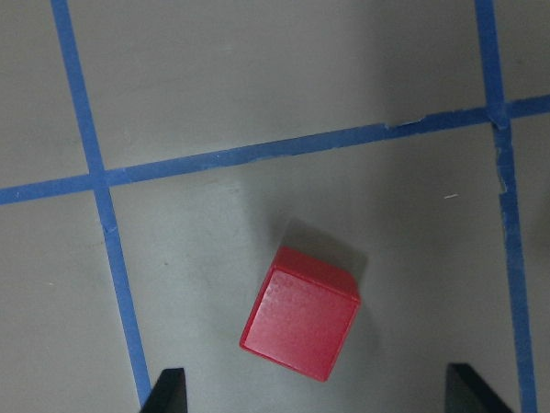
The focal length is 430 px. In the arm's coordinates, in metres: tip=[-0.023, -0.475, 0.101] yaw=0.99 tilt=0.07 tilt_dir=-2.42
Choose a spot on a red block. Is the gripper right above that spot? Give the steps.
Red block: pixel (308, 301)
Spot straight below the gripper: (312, 328)
Gap right in the image ≈ -0.002 m
Gap up in the image ≈ 0.014 m
Image right, in the arm's axes = (cos(yaw), sin(yaw)) = (cos(0.99), sin(0.99)) = (0.549, 0.836)
Image up, in the arm's axes = (-sin(yaw), cos(yaw)) = (-0.836, 0.549)
Move = gap right × image right + gap up × image up = -0.002 × (0.549, 0.836) + 0.014 × (-0.836, 0.549) = (-0.013, 0.006) m
Target = tip + move = (-0.023, -0.475) + (-0.013, 0.006) = (-0.036, -0.469) m
Distance to move = √((-0.013)² + 0.006²) = 0.014 m
Lined up (within 0.02 m)? 0.014 < 0.02, so yes
